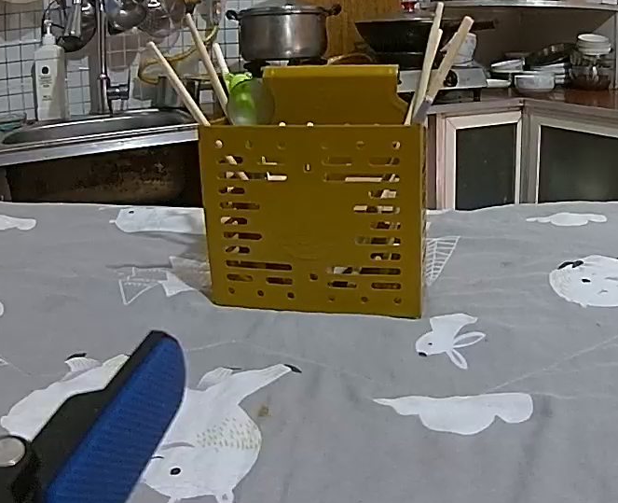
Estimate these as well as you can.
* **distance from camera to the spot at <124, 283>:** 0.449 m.
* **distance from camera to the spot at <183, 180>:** 1.322 m.
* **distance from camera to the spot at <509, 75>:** 1.934 m.
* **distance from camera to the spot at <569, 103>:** 1.456 m.
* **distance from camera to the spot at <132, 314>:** 0.401 m.
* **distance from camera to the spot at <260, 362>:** 0.338 m.
